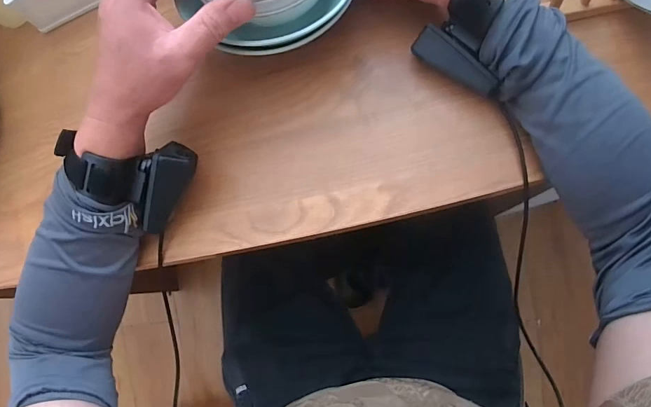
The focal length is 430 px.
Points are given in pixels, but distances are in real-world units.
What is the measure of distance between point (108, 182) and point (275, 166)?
0.429ft

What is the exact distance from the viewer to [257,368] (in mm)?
539

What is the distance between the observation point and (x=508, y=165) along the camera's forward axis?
0.320 meters

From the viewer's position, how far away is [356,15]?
35.3cm

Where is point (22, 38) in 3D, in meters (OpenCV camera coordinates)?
(-0.371, -0.212, 0.414)

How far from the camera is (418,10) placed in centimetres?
34.4

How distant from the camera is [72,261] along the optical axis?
282mm

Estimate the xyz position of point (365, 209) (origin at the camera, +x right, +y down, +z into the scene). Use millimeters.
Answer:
(31, 4, 327)

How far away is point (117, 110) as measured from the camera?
252 millimetres

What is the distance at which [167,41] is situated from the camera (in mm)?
243

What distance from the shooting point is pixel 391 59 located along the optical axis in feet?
1.123

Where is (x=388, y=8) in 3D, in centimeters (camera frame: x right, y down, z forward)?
(6.3, -16.8, 35.0)

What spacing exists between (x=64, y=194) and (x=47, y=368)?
145 millimetres

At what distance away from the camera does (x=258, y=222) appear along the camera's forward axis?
335 millimetres
